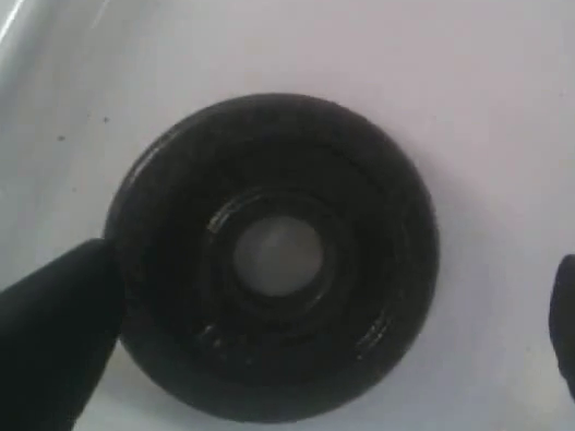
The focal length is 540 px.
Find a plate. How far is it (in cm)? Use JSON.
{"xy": [274, 261], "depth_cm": 14.9}
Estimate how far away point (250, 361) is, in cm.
14.2
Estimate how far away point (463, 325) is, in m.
0.165
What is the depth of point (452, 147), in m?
0.164
